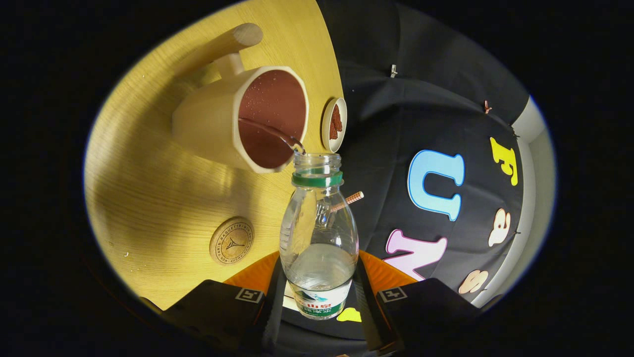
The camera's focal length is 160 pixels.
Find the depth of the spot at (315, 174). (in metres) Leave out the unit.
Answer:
0.096
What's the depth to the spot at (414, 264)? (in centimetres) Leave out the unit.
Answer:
50.0
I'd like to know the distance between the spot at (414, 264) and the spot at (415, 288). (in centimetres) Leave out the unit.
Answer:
62.1
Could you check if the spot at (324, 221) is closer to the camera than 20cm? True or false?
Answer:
true
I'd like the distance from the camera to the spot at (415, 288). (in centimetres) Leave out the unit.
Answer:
6.2
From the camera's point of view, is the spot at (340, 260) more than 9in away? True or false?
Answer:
false
